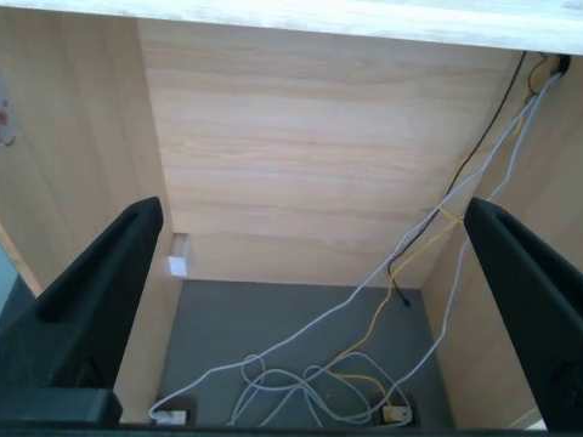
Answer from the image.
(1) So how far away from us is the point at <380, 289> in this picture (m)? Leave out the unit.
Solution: 1.197
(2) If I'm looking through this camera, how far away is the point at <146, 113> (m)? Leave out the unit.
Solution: 0.762
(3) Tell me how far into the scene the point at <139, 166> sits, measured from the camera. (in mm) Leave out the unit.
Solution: 731
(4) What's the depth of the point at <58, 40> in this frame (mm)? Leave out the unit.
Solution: 453
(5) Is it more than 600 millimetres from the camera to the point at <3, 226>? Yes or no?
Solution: No.
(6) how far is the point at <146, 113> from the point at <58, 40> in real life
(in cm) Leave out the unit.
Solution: 31.0
